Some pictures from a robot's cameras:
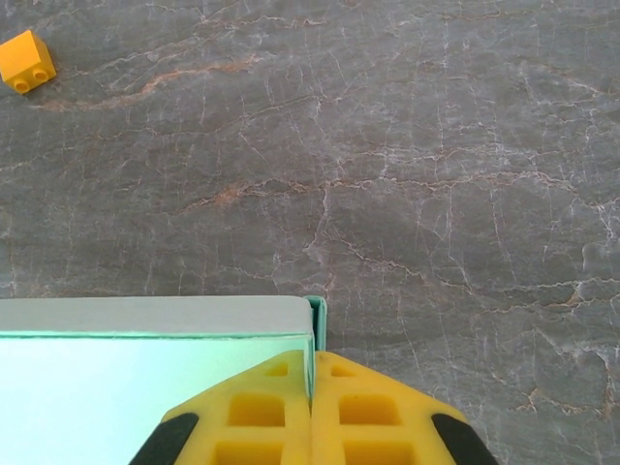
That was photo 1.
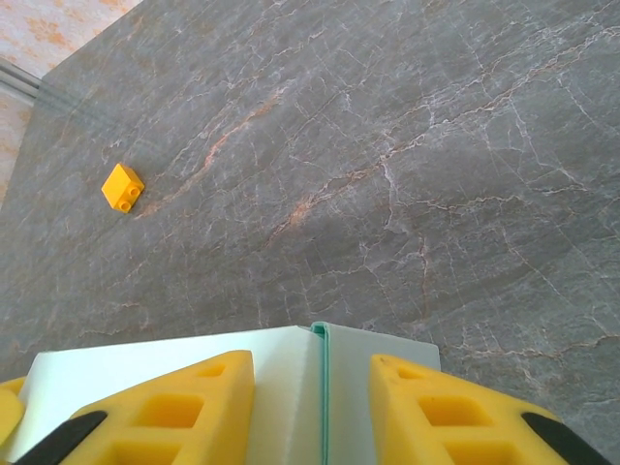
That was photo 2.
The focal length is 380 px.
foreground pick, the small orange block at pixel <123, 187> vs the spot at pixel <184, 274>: The spot at pixel <184, 274>.
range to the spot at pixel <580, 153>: 16.5cm.
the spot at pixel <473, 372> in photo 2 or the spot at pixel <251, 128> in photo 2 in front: The spot at pixel <473, 372> in photo 2.
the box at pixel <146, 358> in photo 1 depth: 9.0cm.
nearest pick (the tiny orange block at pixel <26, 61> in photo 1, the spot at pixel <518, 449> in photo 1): The spot at pixel <518, 449> in photo 1.
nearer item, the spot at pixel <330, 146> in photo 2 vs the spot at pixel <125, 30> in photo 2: The spot at pixel <330, 146> in photo 2.
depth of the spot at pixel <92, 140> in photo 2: 44.7cm.
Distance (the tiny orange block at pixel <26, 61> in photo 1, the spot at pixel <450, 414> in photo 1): 35.8cm.
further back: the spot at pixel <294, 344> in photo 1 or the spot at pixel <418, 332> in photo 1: The spot at pixel <418, 332> in photo 1.
